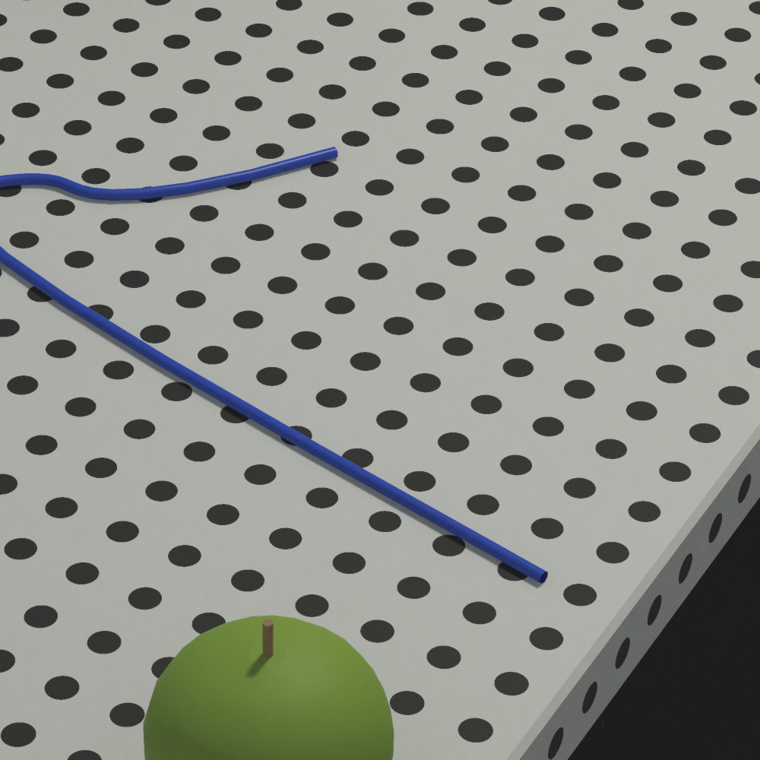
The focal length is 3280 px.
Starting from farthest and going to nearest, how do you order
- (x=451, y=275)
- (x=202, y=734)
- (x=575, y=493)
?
(x=451, y=275)
(x=575, y=493)
(x=202, y=734)

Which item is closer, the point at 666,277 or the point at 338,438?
the point at 338,438

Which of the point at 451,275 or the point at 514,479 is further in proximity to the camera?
the point at 451,275

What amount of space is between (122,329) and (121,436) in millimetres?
46

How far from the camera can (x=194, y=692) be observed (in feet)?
2.553

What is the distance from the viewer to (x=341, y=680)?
782 mm

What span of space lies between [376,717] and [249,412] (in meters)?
0.174

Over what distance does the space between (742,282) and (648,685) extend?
60.4 centimetres

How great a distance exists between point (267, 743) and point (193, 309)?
0.789ft

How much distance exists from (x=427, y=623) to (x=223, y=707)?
0.114m

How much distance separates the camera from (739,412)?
94.8 centimetres

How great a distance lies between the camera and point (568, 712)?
2.830 feet

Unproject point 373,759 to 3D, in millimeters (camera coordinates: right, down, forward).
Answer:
(-2, 91, 783)

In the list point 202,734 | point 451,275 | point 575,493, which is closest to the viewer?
point 202,734

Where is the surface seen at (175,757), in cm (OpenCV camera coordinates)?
(-4.8, 8.9, 77.7)

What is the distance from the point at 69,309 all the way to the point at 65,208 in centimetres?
5.4

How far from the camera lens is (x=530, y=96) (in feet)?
3.535

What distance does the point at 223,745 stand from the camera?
77.1 cm

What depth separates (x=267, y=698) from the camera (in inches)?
30.42

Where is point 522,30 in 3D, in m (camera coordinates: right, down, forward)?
(0.048, -0.119, 1.110)

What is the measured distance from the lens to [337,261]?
1003mm

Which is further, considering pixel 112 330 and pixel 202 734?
pixel 112 330

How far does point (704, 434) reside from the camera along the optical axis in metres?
0.940
